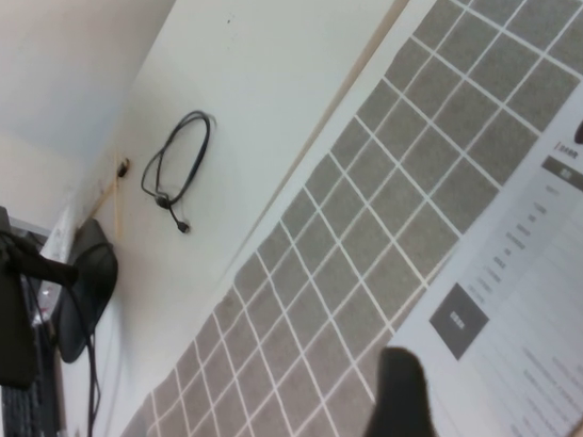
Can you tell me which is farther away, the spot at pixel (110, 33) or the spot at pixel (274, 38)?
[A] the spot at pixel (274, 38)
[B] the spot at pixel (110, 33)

B

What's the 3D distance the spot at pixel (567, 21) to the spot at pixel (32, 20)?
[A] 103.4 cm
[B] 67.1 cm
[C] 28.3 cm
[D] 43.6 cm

A

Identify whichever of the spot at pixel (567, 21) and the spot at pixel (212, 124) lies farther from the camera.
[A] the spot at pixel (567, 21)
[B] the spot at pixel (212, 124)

B

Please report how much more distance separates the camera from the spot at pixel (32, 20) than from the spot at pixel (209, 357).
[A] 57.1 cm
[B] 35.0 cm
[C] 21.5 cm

A

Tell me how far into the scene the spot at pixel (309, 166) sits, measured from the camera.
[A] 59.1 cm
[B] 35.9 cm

A

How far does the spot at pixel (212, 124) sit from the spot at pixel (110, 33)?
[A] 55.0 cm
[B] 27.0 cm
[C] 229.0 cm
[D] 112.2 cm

A

